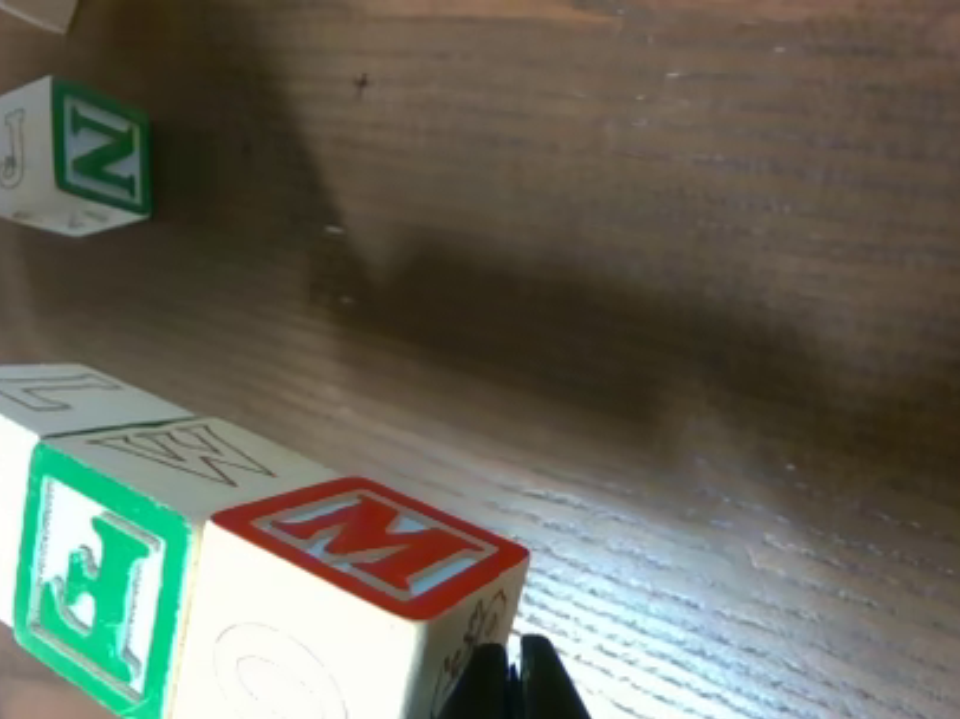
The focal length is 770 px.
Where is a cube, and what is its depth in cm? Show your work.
Pixel: (65, 176)
Endpoints: (65, 81), (65, 232)
Span in pixels = 232 - 81 = 151 px
Physical span ≈ 4.0 cm
Depth = focal length * physical span / span in pixels = 770 * 4.0 / 151 = 20.4 cm
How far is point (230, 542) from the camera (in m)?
0.091
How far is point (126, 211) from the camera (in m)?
0.206
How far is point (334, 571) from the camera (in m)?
0.088
